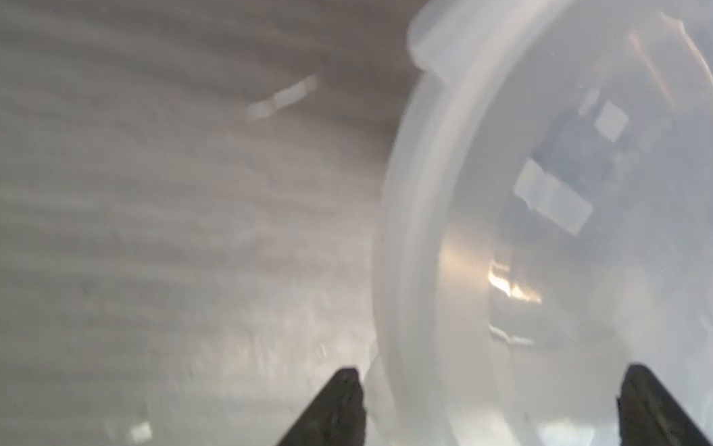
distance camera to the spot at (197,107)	15.5 centimetres.
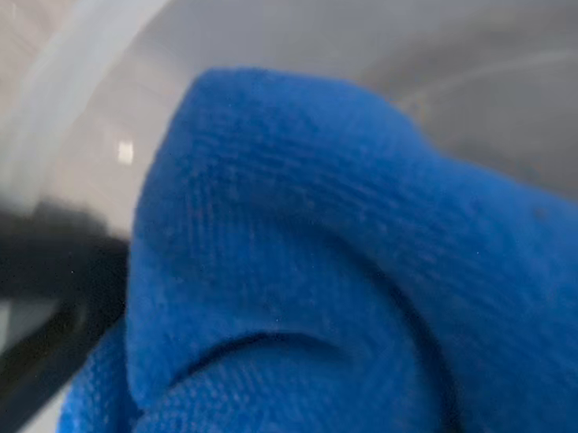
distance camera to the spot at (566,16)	10.4 centimetres.
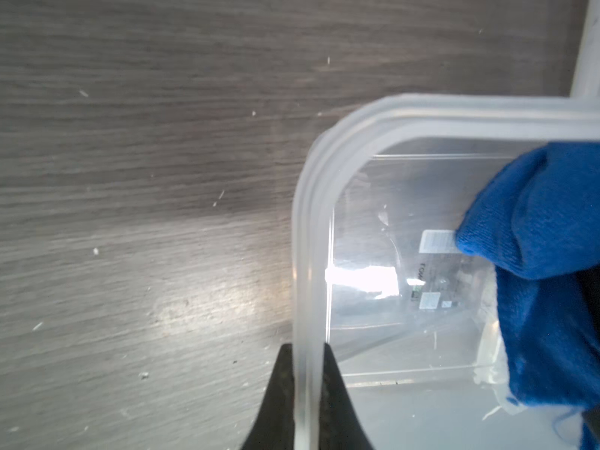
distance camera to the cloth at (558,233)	10.1 centimetres.
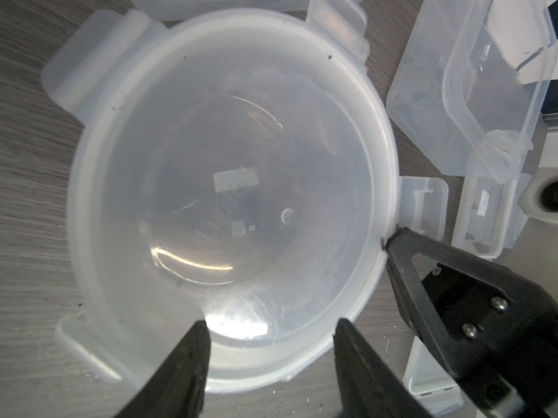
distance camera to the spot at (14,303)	12.2 centimetres.
